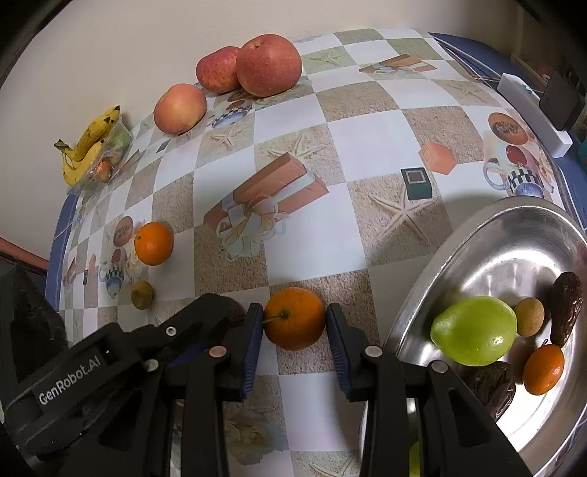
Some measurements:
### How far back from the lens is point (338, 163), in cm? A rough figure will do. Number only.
16

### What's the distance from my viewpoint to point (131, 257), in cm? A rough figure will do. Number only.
21

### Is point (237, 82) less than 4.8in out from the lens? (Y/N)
N.

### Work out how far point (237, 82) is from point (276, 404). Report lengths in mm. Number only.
352

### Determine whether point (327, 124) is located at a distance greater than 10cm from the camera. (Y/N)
Y.

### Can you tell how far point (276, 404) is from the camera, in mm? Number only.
127

